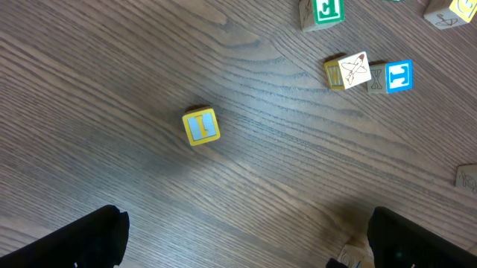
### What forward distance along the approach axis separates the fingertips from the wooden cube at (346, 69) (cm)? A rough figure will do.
17 centimetres

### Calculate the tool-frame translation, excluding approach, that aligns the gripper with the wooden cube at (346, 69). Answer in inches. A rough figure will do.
4 inches right, 1 inch up

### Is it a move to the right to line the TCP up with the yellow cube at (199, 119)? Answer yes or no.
no

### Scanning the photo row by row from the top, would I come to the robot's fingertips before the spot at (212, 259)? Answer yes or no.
yes

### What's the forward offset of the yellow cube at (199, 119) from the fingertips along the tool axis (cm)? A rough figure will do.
14 centimetres

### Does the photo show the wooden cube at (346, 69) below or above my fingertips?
above

